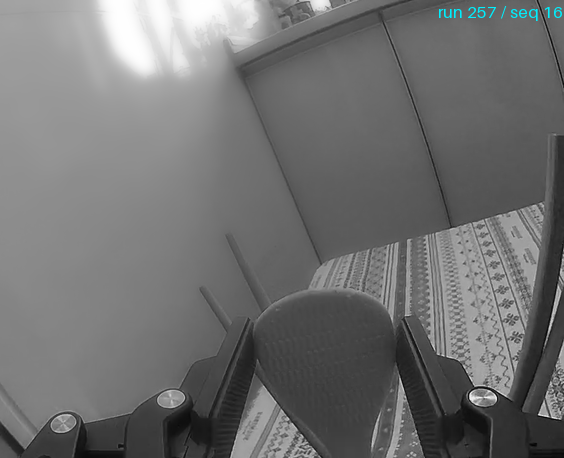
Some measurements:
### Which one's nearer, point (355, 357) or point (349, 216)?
point (355, 357)

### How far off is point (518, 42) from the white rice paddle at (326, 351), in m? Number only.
0.954

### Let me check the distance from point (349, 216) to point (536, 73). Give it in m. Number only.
0.646

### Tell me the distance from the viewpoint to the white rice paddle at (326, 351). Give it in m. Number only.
0.115

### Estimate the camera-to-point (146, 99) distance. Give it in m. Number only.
0.631

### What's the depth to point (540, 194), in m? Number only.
0.839

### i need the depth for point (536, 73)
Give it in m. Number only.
0.725

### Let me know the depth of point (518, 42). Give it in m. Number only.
0.712

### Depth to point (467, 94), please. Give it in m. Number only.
0.813

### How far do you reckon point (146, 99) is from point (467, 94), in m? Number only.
0.732

